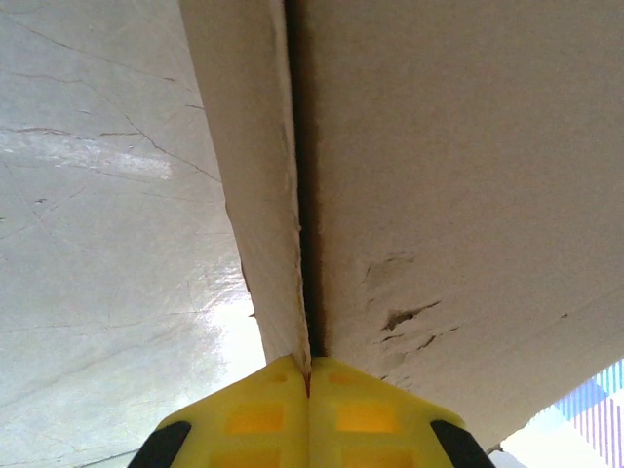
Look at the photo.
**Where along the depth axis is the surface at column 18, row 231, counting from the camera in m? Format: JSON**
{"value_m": 0.109}

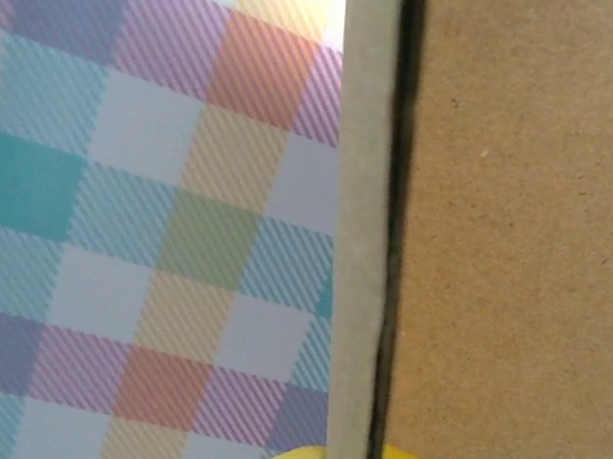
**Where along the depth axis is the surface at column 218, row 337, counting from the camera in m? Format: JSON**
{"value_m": 0.602}

